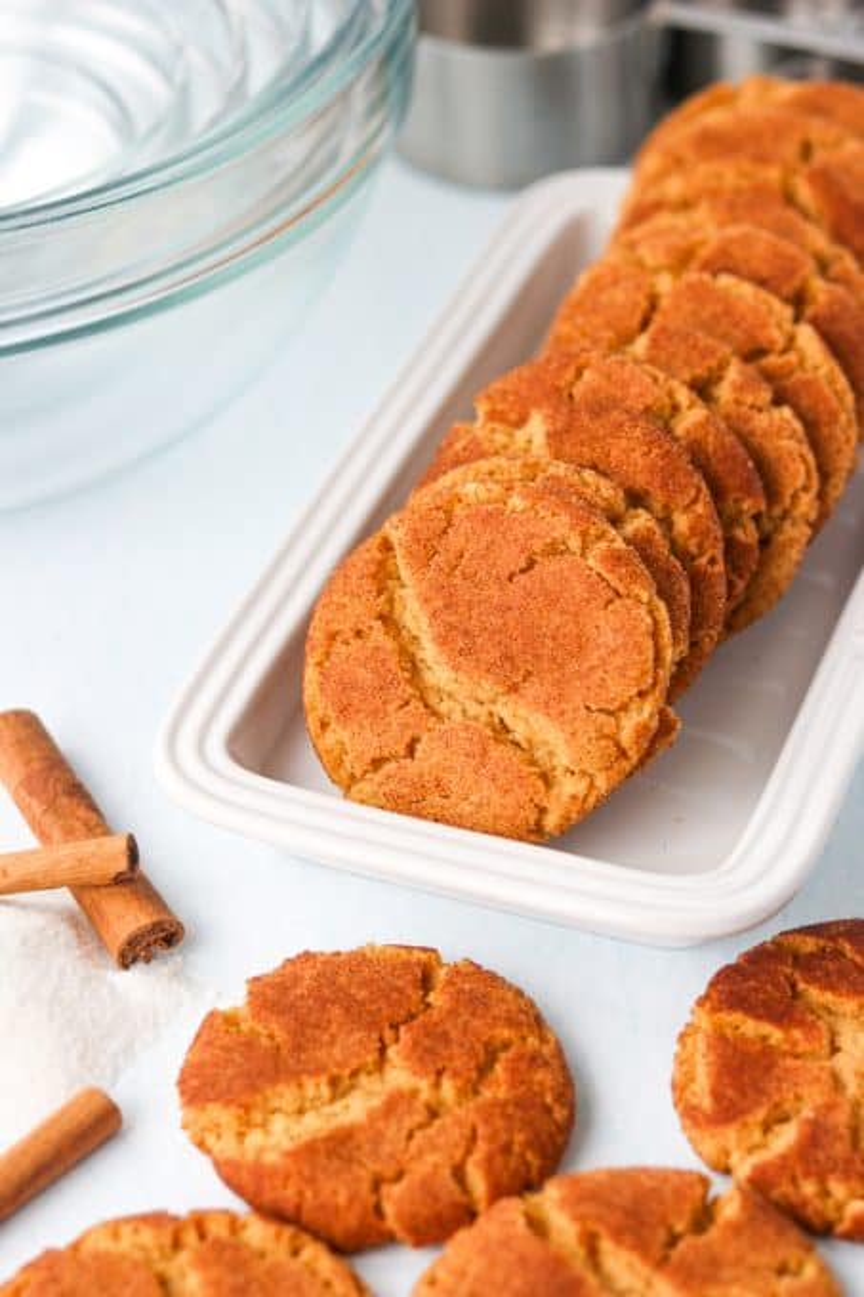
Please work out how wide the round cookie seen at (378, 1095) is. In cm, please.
7.3cm.
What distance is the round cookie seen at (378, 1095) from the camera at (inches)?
20.9in.
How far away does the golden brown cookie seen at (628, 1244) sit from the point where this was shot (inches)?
19.8in.
